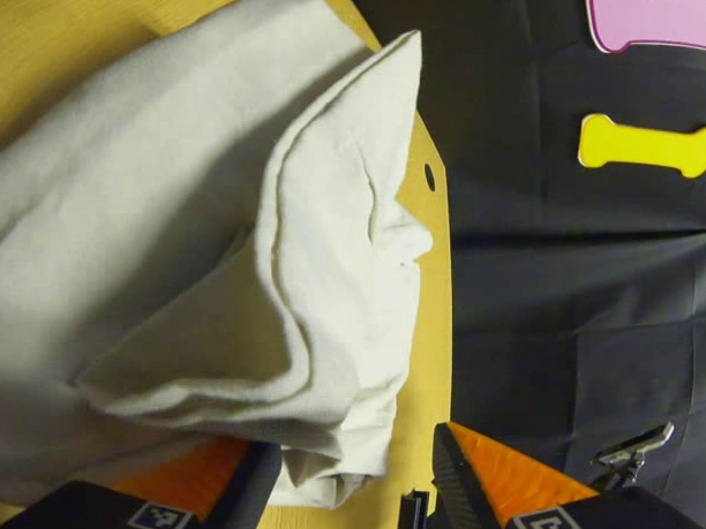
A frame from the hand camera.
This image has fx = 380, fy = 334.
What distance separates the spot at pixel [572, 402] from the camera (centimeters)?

86.8 cm.

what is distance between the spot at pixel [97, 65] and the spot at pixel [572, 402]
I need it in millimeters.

1206 mm.

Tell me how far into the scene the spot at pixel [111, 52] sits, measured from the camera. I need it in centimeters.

12.2 cm.

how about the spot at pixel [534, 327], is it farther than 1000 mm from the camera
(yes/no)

No.

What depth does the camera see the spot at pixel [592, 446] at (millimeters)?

827 mm.

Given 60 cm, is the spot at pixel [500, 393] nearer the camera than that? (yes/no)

No.

